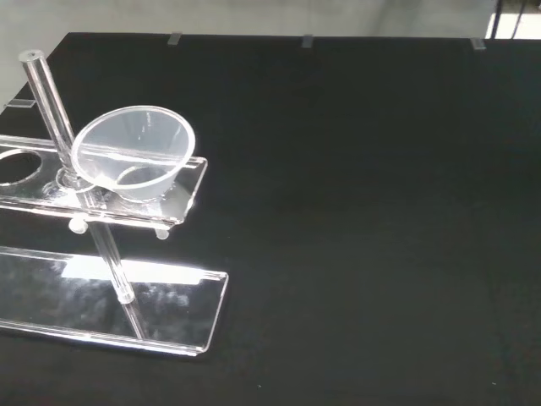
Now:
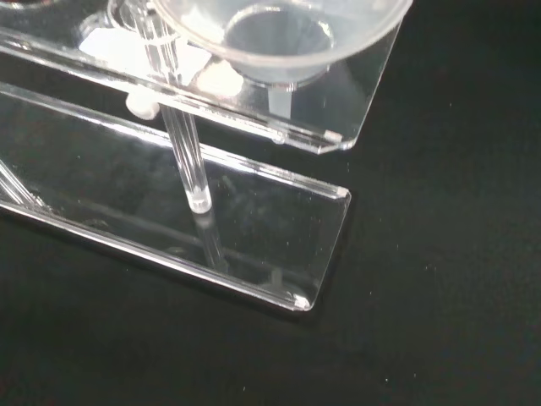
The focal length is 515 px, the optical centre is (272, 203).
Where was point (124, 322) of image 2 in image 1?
[78, 383]
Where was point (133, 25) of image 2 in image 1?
[70, 185]
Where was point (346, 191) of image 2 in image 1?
[225, 274]
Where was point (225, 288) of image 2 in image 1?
[148, 350]
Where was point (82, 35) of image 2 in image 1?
[43, 192]
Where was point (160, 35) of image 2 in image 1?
[84, 188]
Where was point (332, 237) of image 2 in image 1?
[218, 304]
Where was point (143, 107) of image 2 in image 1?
[78, 227]
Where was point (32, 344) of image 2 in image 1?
out of view
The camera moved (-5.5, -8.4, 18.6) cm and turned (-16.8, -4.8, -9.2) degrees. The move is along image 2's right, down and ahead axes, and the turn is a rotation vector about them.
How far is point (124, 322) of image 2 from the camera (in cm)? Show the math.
Match in image 1: (78, 383)
Lens distortion: small
With the camera's turn undone = (78, 383) rotated by (16.8, 4.8, 9.2) degrees = (121, 196)
Parallax in y = 196 - 322 = -126 px
Pixels from centre = 196 - 203 = -7 px
Depth = (focal length × move down - pixels from centre × move ahead) / parallax = (515 × (-8.4) - (-7) × 18.6) / (-126) = (-4326 - (-130.2)) / (-126) = -4195.8 / (-126) = 33.3 cm
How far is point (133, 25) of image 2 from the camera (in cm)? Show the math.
Match in image 1: (70, 185)
Lens distortion: small
With the camera's turn undone = (70, 185) rotated by (16.8, 4.8, 9.2) degrees = (125, 0)
Parallax in y = 0 - 25 = -25 px
Pixels from centre = 0 - 203 = -203 px
Depth = (focal length × move down - pixels from centre × move ahead) / parallax = (515 × (-8.4) - (-203) × 18.6) / (-25) = (-4326 - (-3775.8)) / (-25) = -550.2 / (-25) = 22.0 cm
